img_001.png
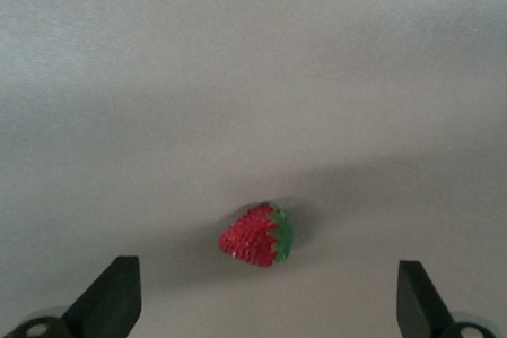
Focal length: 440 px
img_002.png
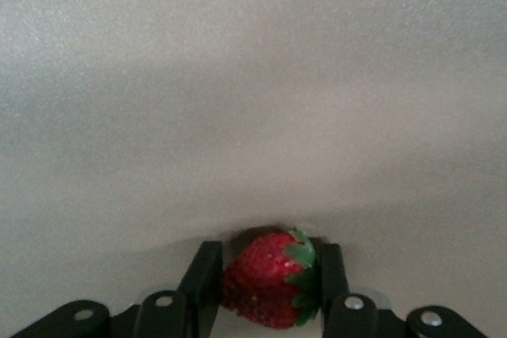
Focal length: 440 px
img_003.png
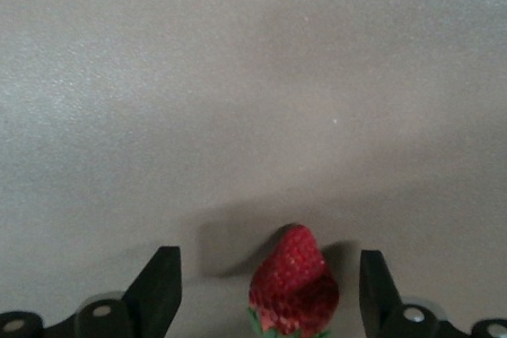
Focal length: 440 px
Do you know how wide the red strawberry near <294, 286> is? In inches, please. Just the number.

1.2

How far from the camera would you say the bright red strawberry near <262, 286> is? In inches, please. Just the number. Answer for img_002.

5.3

